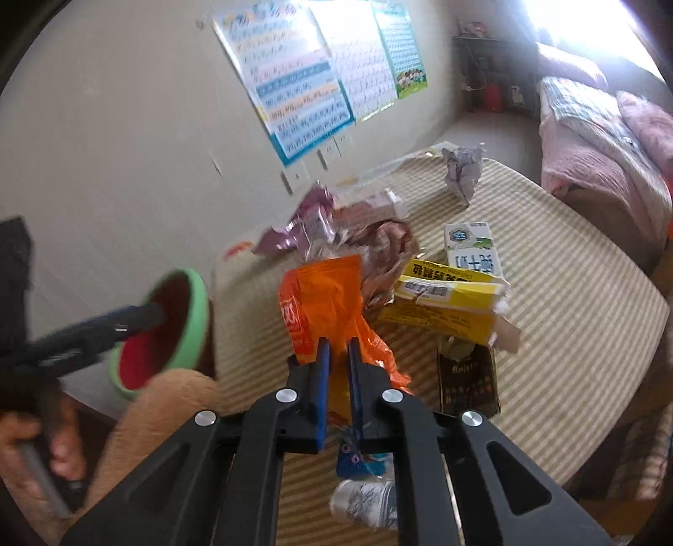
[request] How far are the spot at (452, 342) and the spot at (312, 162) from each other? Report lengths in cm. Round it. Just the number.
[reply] 82
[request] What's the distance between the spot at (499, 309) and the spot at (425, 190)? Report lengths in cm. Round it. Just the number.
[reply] 28
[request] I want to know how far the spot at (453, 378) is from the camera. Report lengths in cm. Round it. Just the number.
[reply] 19
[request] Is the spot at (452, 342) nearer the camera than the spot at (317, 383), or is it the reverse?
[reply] spot at (317, 383)
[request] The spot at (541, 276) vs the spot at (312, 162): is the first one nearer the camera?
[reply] yes
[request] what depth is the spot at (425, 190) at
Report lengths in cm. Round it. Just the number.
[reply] 38
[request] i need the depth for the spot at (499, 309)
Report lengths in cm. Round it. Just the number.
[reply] 15
